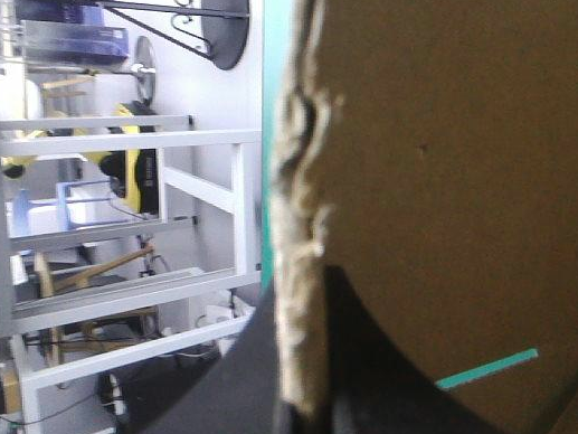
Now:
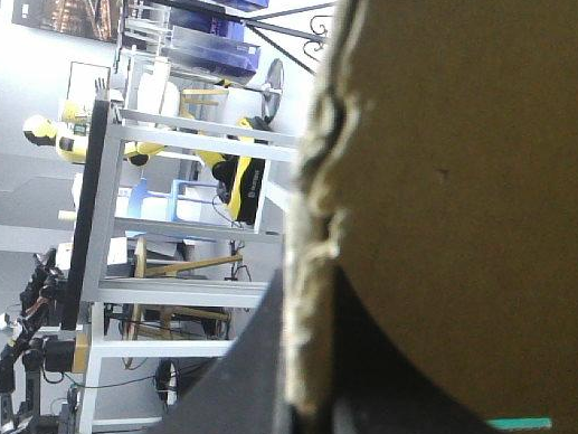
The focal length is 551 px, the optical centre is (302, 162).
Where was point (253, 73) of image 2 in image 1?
[124, 58]
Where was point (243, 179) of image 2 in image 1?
[136, 169]
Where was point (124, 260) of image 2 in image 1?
[24, 278]
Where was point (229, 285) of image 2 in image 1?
[152, 282]
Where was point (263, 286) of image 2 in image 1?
[187, 275]
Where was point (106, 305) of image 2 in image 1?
[25, 336]
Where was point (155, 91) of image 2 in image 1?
[15, 94]
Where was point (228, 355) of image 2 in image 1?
on the gripper
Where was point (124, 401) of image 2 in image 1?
[71, 423]
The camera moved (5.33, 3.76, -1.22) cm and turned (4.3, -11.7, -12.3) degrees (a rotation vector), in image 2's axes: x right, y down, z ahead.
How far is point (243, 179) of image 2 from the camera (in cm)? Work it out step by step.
In image 1: (136, 169)
Lens distortion: small
Without the rotation = (136, 169) rotated by (-4.3, 11.7, 12.3) degrees = (250, 187)
Disparity in y = 187 − 179 = 8 px, too small to triangulate
Estimated depth ≈ 324.4 cm
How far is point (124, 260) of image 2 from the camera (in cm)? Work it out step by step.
In image 1: (24, 278)
Lens distortion: small
Without the rotation = (24, 278) rotated by (-4.3, 11.7, 12.3) degrees = (129, 264)
Disparity in x = 129 − 124 = 5 px, too small to triangulate
Estimated depth ≈ 337.8 cm
